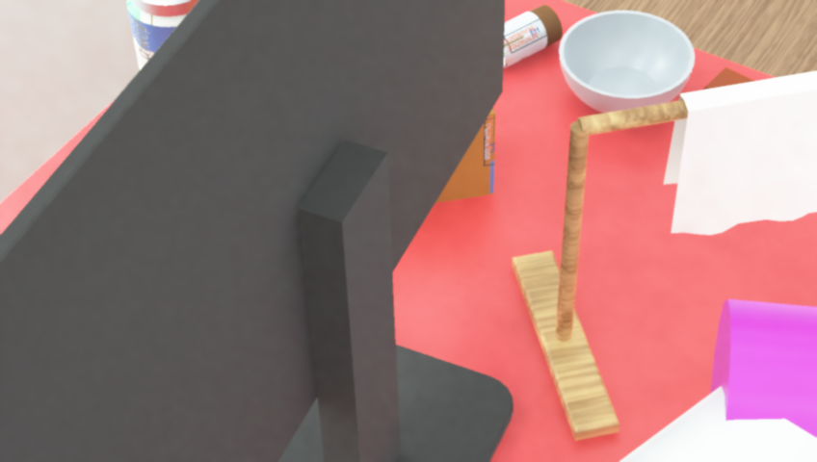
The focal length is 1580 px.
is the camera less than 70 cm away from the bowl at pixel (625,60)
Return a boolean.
false
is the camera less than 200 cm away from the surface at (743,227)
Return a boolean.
true
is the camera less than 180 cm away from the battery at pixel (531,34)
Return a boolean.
true
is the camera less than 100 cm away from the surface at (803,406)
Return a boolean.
true
